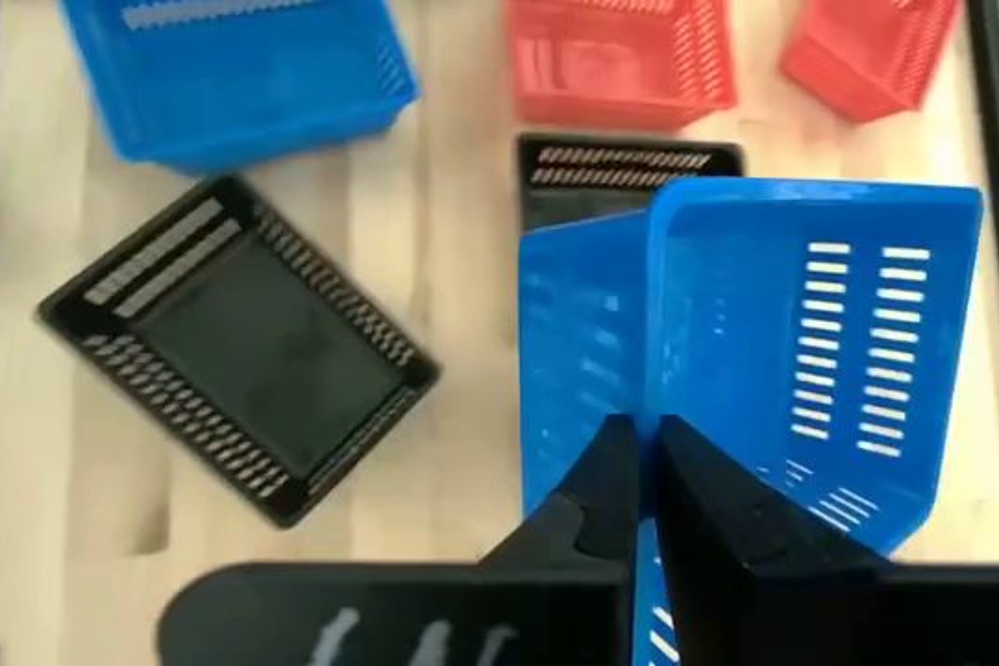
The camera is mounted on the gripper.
[request] A card covers exactly one half of the image, left or right. Which half must it be if the blue basket located at 746,308 is hidden?
[a] left [b] right
[reply] b
[request] Within the frame, could more equal-width items be lined up side by side to the left of the black basket located at 215,315 than to its right?
[a] no [b] yes
[reply] a
[request] Which side of the photo is the blue basket located at 746,308 on, right or left?
[a] left [b] right
[reply] b
[request] To centre the black basket located at 215,315 in a zoomed-in view, which direction should the image itself be dragged, left or right?
[a] left [b] right
[reply] b
